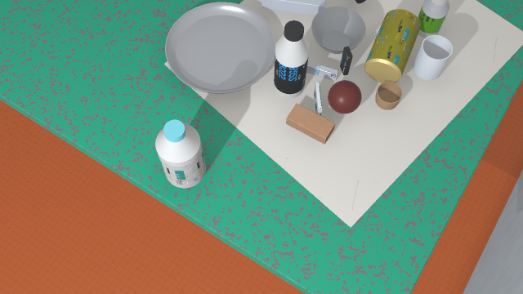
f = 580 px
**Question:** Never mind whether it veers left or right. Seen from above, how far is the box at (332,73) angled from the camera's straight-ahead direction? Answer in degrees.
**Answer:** 71 deg.

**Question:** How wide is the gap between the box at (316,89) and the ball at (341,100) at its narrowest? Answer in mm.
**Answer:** 12 millimeters.

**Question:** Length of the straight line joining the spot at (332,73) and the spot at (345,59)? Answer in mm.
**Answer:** 34 millimeters.

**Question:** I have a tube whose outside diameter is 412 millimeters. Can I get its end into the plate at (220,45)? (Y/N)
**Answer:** N.

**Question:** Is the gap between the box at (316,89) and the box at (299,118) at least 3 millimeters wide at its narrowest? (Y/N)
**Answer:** Y.

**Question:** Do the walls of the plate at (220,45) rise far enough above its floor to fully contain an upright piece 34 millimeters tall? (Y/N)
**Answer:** N.

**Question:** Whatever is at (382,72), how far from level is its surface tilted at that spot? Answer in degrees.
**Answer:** 90 deg.

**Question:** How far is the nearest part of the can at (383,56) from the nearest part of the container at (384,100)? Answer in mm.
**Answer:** 5 millimeters.

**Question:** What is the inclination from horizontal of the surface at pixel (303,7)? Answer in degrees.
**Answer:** 89 deg.

